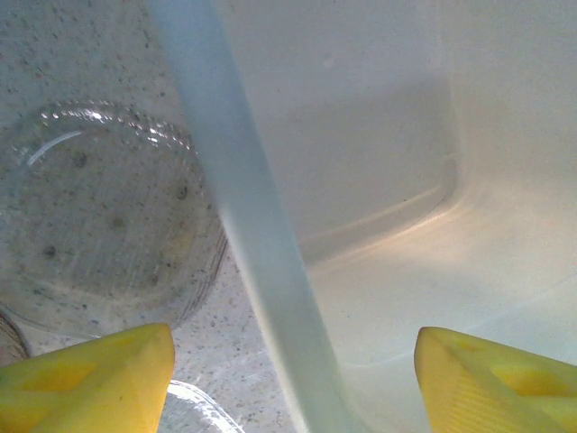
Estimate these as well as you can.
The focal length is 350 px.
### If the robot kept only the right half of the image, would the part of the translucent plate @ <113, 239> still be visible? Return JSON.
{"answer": "no"}

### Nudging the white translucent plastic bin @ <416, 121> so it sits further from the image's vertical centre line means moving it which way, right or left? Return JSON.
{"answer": "right"}

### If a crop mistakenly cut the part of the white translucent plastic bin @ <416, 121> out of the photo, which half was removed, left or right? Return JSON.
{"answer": "right"}

